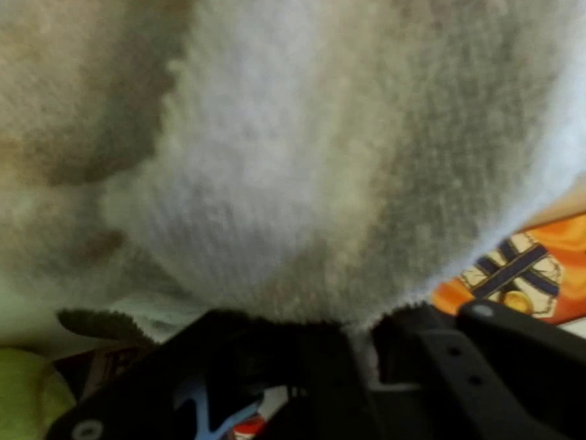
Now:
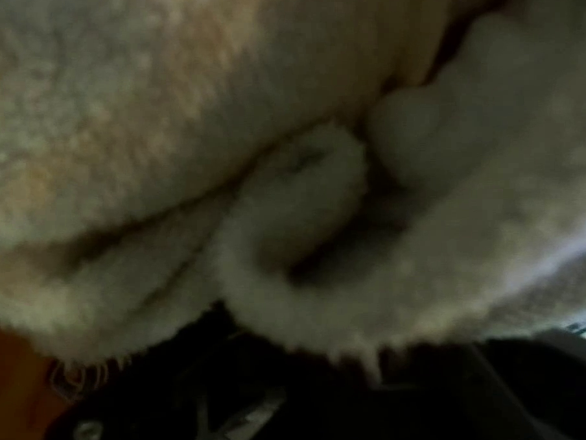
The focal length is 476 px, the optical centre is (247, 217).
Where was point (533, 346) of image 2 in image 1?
on the gripper
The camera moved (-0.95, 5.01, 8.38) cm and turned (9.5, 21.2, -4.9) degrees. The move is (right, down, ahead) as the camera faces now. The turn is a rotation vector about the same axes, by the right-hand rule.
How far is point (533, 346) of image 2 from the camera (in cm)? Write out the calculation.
Same point in image 1: it moves with the camera, so can't triangulate
Depth by eye ≈ 10.7 cm
